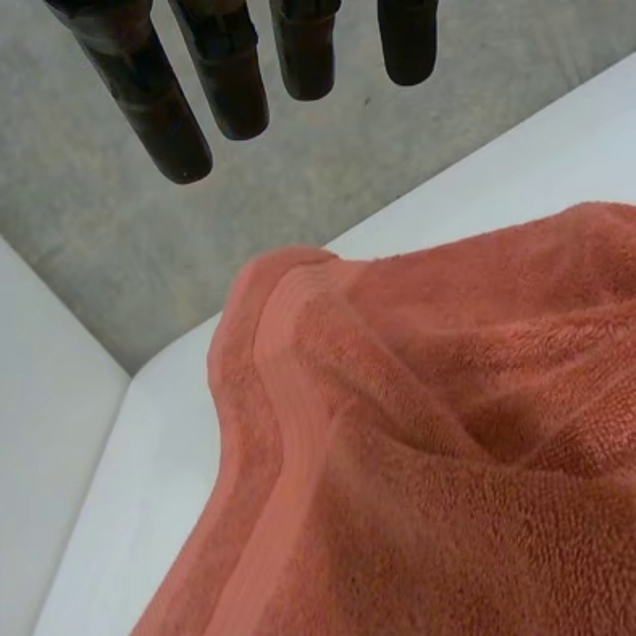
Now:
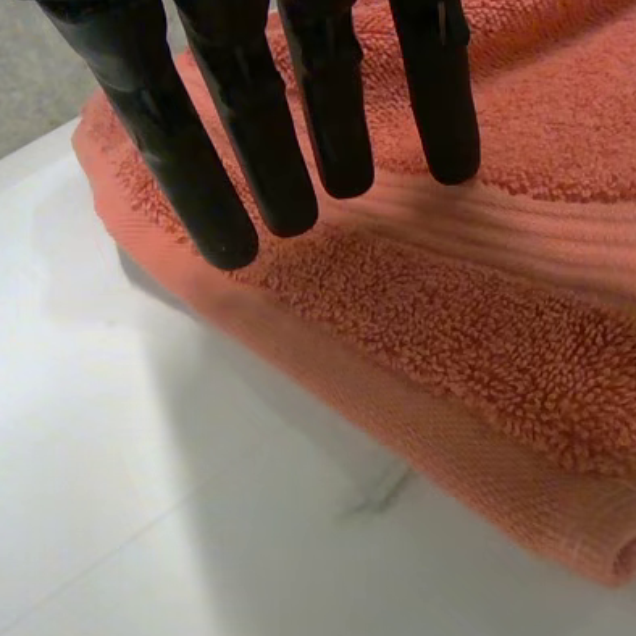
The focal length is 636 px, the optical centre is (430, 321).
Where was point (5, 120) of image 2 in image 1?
[276, 248]
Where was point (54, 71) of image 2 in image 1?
[314, 208]
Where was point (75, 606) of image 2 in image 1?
out of view
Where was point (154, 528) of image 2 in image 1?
out of view
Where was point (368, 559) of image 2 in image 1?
out of view
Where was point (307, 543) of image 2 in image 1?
out of view
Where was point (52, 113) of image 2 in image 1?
[310, 241]
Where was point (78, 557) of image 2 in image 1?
out of view
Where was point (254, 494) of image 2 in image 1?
out of view
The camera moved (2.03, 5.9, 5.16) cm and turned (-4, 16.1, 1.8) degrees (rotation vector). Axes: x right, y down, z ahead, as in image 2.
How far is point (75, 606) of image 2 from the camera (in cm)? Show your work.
Match in image 1: out of view, so can't triangulate
Depth ~ 11.9 cm
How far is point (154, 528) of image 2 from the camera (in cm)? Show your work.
Match in image 1: out of view, so can't triangulate
Depth ~ 12.8 cm
